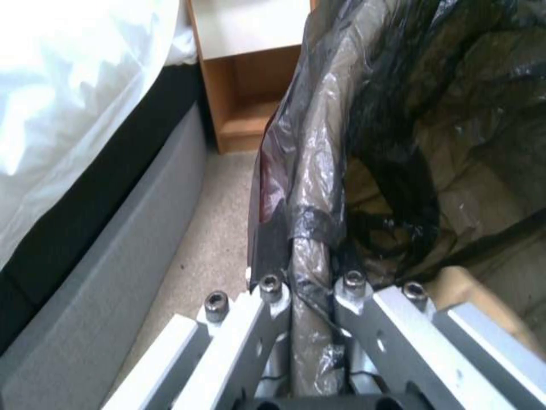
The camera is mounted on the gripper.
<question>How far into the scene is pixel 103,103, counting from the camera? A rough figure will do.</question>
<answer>The camera is 48 cm from pixel 103,103.</answer>
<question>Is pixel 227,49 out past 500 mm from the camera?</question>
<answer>yes</answer>
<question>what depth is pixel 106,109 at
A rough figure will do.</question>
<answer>About 48 cm.</answer>
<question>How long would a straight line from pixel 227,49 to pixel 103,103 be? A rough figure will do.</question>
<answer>roughly 53 cm</answer>
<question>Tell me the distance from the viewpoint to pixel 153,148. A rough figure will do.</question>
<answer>Around 68 cm.</answer>
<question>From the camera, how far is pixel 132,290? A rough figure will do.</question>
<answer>Roughly 58 cm from the viewpoint.</answer>
